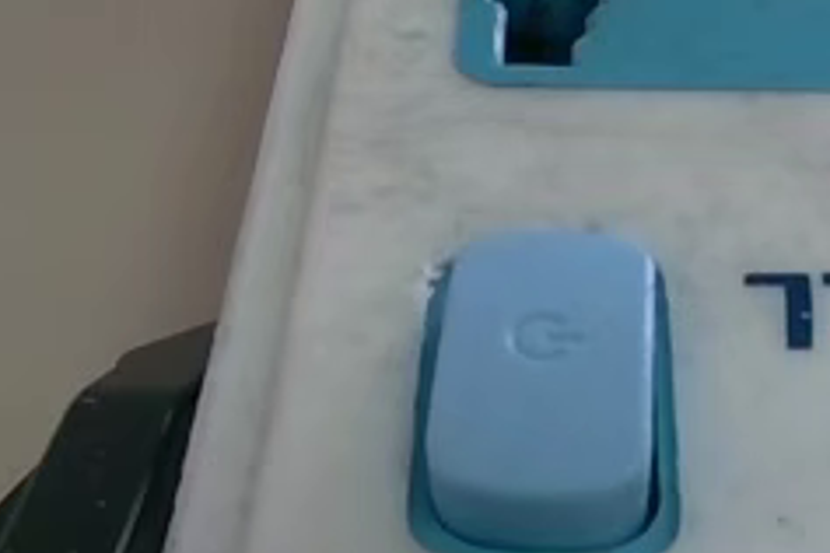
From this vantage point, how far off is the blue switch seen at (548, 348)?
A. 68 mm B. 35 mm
A.
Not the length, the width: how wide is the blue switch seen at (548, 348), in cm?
1.1 cm
